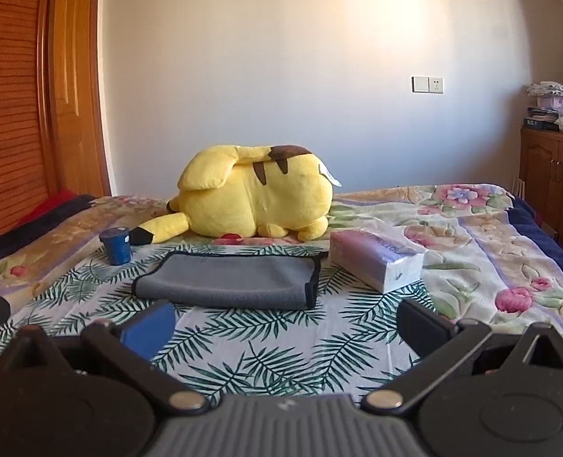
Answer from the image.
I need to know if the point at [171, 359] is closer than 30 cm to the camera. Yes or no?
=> no
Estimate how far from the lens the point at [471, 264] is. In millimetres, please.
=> 573 mm
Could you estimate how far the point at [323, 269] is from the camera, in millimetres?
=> 585 mm
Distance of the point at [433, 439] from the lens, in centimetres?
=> 4.3 cm
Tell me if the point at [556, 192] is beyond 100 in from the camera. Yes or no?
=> no
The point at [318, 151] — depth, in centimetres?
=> 173.0 cm
